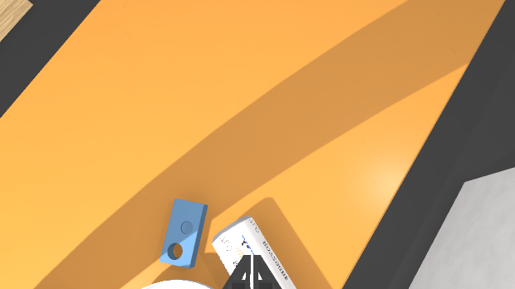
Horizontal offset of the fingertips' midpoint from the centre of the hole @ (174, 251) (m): 0.130 m
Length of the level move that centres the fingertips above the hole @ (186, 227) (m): 0.117 m
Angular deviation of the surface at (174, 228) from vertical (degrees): 90°
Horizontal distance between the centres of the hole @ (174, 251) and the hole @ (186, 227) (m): 0.029 m
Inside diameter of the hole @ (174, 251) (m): 0.019 m
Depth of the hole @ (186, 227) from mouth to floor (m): 0.004 m
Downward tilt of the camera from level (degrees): 75°
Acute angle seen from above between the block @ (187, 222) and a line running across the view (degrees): 79°
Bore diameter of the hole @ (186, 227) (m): 0.015 m
